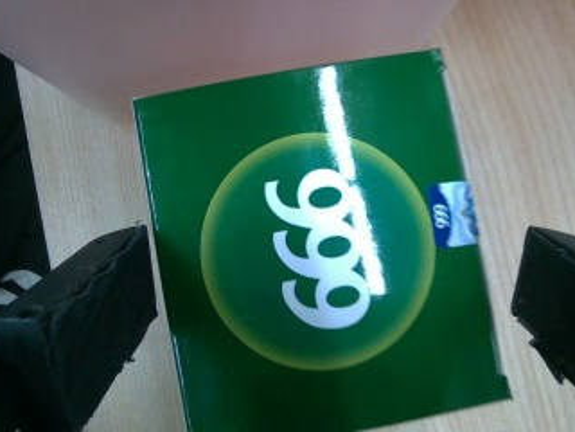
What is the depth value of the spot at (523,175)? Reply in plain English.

In this image, the depth of the spot at (523,175) is roughly 0.178 m.

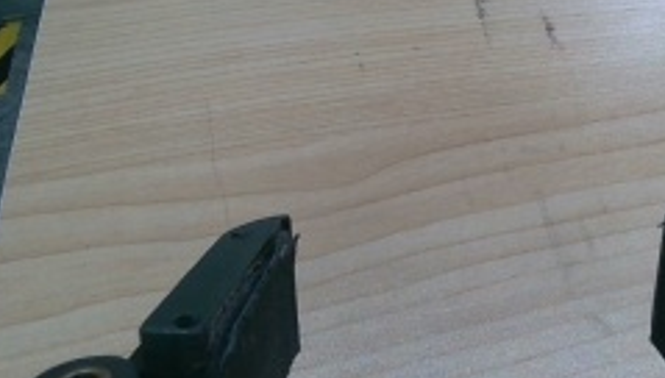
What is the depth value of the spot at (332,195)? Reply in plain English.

In this image, the depth of the spot at (332,195) is roughly 0.198 m.

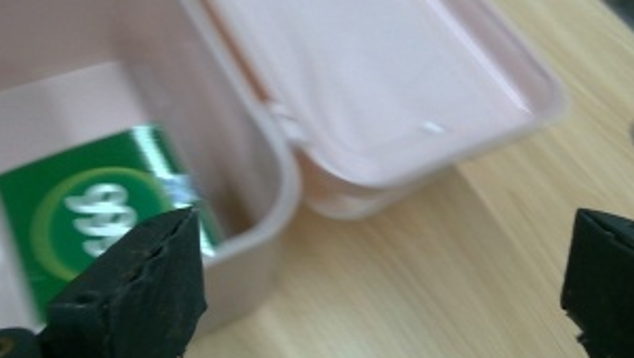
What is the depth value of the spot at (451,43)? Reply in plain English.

In this image, the depth of the spot at (451,43) is roughly 0.273 m.

